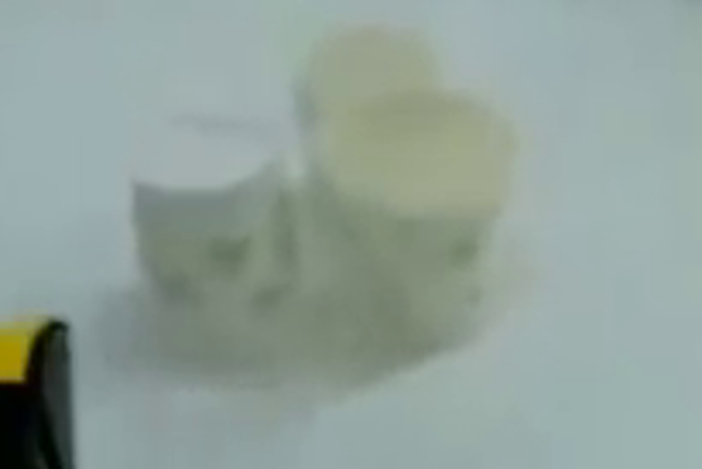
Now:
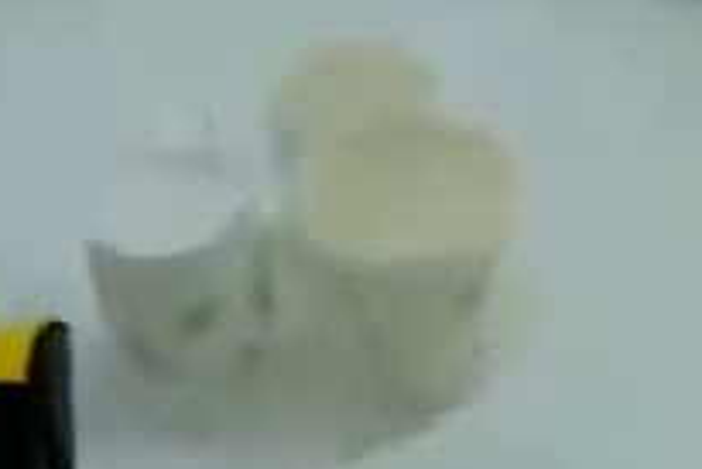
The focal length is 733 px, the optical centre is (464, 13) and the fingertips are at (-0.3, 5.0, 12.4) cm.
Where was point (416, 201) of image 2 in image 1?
[429, 163]
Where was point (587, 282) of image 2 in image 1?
[581, 252]
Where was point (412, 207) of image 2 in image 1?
[424, 170]
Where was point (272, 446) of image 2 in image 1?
[288, 386]
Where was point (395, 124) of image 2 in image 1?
[412, 97]
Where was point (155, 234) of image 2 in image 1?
[195, 180]
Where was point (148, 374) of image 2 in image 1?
[178, 307]
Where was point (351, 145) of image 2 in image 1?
[368, 115]
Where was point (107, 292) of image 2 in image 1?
[147, 232]
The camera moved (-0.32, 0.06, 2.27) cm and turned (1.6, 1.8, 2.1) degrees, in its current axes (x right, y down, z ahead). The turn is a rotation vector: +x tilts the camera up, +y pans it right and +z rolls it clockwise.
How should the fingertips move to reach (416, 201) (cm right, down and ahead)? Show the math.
Same point in image 1: (429, 163)
Lens distortion: too large to triangulate
Depth ~ 22.2 cm
Right of the camera ~ -1.5 cm
Down from the camera ~ 5.9 cm
Offset = (right, down, depth) - fingertips = (-1.5, 5.9, 22.2) - (-0.3, 5.0, 12.4) = (-1.2, 0.9, 9.8) cm
Between the fingers? no
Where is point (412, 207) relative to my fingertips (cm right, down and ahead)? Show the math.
Same point in image 1: (424, 170)
Lens distortion: too large to triangulate
Depth ~ 22.0 cm
Right of the camera ~ -1.6 cm
Down from the camera ~ 6.0 cm
Offset = (right, down, depth) - fingertips = (-1.6, 6.0, 22.0) - (-0.3, 5.0, 12.4) = (-1.3, 1.0, 9.6) cm
Between the fingers? no
